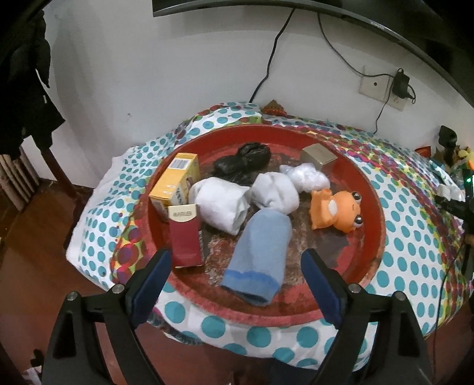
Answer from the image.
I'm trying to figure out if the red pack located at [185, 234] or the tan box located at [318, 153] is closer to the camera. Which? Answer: The red pack.
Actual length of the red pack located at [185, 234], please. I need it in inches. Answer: 2.4 in.
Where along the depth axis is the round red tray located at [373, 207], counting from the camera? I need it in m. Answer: 0.207 m.
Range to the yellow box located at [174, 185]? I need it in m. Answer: 0.201 m.
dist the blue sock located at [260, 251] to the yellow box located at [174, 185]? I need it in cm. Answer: 12.0 cm.
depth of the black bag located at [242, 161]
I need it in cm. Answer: 27.3 cm.
